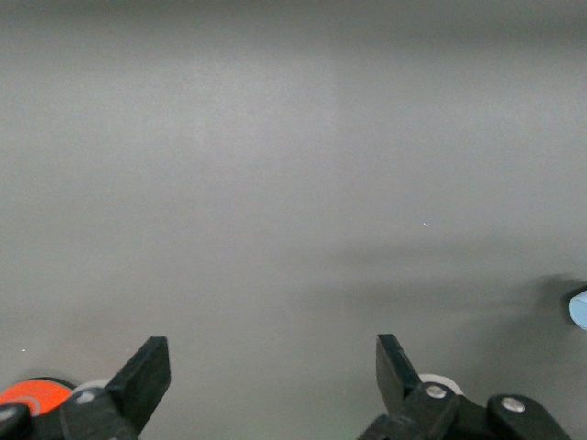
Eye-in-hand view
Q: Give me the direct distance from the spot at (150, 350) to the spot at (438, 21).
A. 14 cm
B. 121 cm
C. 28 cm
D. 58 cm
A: D
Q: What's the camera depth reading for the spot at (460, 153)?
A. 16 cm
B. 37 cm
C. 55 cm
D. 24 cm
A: C
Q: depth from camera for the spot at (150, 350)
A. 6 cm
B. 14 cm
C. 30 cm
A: B
